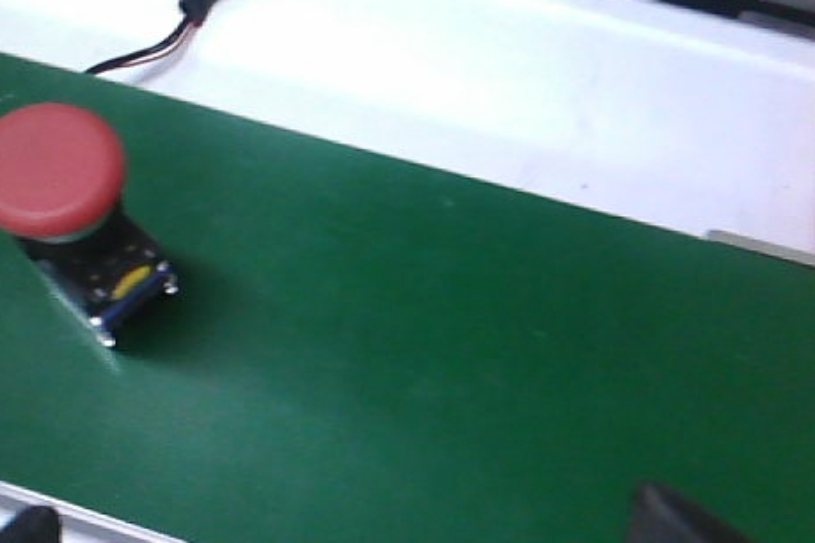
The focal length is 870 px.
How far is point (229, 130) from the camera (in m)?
0.310
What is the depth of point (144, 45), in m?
0.413
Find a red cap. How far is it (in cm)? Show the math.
Location: (48, 162)
Endpoints: (47, 103), (47, 238)
Size in pixels = 238 - 103 = 135 px
Actual size: about 3.5 cm
Distance from the camera = focal length * actual size / size in pixels = 870 * 3.5 / 135 = 22.6 cm
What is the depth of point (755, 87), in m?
0.410
